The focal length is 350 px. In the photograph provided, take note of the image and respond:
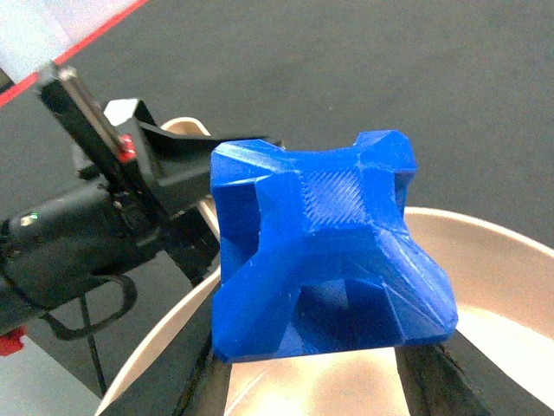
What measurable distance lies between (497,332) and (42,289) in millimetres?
231

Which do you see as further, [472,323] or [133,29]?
[133,29]

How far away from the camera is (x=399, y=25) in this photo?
0.627 m

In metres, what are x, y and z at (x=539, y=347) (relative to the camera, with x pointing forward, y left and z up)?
(0.158, -0.118, -0.062)

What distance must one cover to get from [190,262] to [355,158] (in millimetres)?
158

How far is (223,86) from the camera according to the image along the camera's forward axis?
2.014 ft

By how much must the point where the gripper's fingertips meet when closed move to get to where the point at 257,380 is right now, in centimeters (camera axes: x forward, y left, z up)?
(6.2, 2.1, -5.6)

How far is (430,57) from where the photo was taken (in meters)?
0.555

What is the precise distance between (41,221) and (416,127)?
440 millimetres

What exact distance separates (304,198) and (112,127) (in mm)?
140

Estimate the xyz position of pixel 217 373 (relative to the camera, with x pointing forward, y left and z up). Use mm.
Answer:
(76, 15, -35)

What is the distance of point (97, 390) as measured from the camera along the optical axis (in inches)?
11.98

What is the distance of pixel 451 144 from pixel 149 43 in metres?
0.685

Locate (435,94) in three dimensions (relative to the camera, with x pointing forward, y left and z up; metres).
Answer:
(0.502, -0.221, 0.175)

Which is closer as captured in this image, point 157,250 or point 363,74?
point 157,250

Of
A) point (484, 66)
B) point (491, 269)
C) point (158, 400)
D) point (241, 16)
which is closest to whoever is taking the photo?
point (158, 400)

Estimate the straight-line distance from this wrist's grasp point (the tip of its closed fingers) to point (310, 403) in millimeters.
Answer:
84

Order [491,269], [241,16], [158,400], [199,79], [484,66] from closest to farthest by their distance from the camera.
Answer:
[158,400] → [491,269] → [484,66] → [199,79] → [241,16]

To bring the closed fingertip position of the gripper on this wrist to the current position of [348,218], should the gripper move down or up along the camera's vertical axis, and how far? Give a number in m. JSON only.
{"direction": "up", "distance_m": 0.022}

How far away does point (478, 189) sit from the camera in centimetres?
39.2

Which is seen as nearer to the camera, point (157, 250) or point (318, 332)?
point (318, 332)

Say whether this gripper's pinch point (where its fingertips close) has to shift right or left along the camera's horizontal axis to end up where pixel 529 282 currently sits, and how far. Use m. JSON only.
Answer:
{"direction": "right", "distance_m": 0.103}

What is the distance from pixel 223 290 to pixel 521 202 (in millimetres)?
404

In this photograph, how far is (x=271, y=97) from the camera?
567 millimetres

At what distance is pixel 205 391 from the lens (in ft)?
0.232

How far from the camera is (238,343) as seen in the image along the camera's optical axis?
0.216 ft

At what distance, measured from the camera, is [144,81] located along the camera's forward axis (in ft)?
2.233
